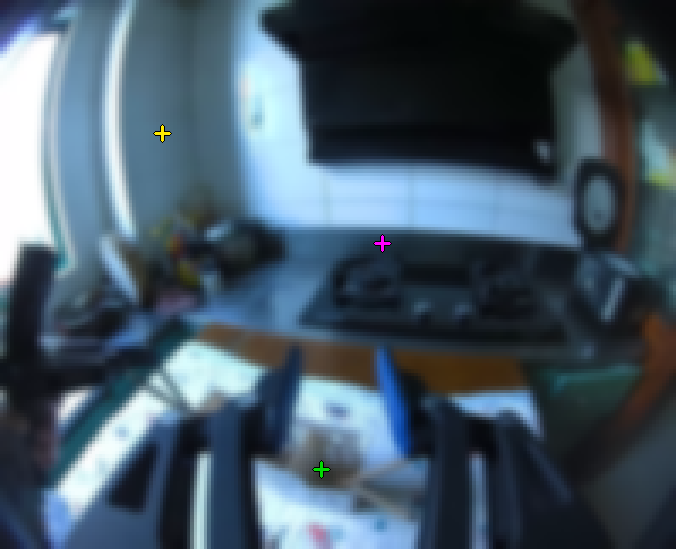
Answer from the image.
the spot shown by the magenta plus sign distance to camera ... 97.1 centimeters
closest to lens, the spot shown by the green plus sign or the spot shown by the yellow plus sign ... The spot shown by the green plus sign
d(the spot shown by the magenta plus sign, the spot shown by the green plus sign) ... 82.2 centimeters
